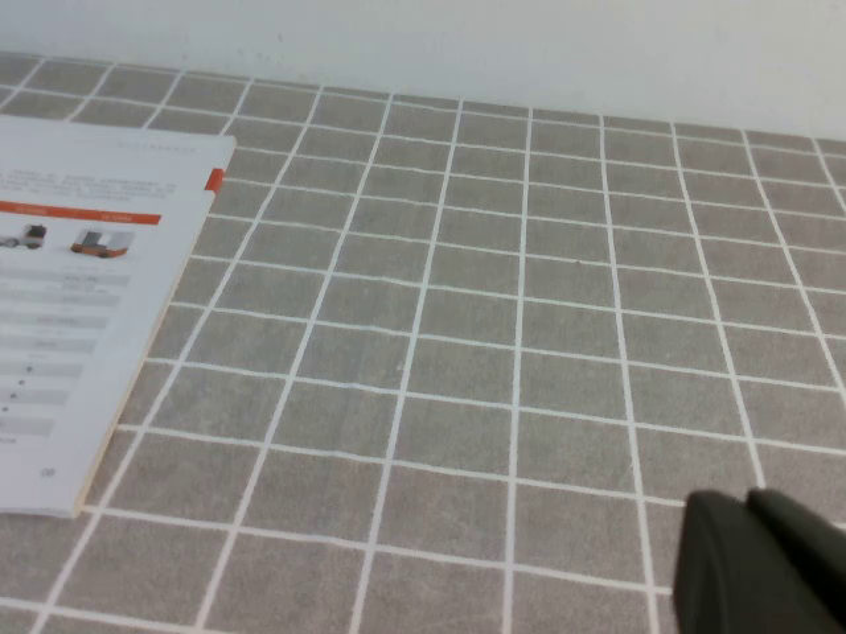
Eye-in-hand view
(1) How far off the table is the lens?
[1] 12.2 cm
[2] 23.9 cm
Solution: [2]
